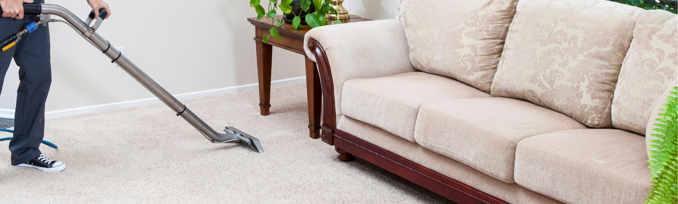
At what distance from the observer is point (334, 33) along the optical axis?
206cm

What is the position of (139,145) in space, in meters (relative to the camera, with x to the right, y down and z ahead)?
(-0.93, 0.20, 2.43)

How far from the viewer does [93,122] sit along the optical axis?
278 centimetres

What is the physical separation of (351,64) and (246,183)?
614mm

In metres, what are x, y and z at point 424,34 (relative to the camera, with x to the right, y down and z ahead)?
(0.35, -0.27, 2.12)

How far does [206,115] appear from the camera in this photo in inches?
115

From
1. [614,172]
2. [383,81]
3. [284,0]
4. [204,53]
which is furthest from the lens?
[204,53]

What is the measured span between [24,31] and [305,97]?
1883 mm

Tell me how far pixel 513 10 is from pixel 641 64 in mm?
547

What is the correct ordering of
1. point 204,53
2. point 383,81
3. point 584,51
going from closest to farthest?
point 584,51, point 383,81, point 204,53

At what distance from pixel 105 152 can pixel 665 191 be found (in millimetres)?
2130

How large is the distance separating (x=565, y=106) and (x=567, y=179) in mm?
422

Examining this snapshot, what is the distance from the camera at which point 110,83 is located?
9.87 feet

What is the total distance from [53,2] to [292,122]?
1378 millimetres

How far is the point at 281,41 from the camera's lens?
2643 millimetres

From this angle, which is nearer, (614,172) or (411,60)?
(614,172)

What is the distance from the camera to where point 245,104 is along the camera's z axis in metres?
3.16

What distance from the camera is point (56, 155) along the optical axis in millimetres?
2277

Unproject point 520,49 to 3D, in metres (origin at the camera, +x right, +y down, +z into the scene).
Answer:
(0.62, -0.18, 1.78)

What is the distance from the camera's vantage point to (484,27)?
1.93 meters

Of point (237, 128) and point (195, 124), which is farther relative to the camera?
point (237, 128)

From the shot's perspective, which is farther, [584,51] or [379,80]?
[379,80]

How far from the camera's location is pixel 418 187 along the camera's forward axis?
2.00m
